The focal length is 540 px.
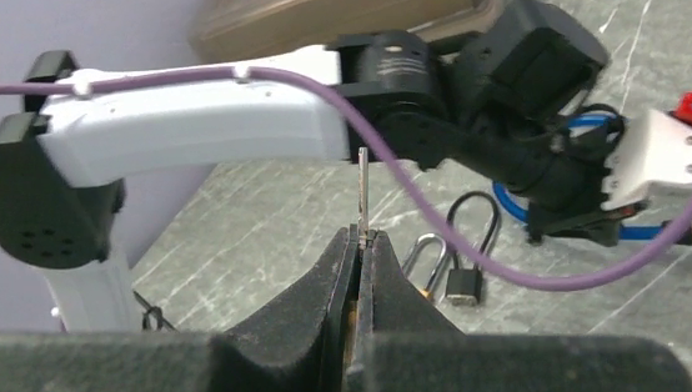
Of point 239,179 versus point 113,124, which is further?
point 239,179

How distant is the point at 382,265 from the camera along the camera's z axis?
11.0cm

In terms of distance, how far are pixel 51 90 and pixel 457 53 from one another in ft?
0.859

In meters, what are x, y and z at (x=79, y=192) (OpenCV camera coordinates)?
(-0.167, -0.002, 0.352)

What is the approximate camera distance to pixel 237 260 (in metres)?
0.770

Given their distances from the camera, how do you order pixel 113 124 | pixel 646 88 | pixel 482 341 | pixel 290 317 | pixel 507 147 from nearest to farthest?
pixel 482 341 < pixel 290 317 < pixel 113 124 < pixel 507 147 < pixel 646 88

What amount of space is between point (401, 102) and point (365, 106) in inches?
0.85

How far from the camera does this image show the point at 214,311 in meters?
0.736

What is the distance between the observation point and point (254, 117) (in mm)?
323

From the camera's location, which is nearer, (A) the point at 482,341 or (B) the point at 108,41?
(A) the point at 482,341

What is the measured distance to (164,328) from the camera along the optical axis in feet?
2.476

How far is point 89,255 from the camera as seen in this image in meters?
0.386

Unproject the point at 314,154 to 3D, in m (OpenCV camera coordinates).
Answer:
(-0.019, -0.026, 0.340)

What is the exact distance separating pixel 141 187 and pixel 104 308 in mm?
445

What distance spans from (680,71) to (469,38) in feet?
1.211

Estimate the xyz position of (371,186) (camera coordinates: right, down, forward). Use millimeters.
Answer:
(35, -13, 721)

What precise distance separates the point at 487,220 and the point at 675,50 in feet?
0.984

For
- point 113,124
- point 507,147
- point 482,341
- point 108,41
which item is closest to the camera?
point 482,341

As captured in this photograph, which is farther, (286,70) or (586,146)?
(586,146)

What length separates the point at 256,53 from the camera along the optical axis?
30.25 inches

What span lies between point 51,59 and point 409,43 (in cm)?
23.1

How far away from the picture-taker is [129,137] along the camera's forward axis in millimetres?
328

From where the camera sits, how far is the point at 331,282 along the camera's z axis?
0.101m
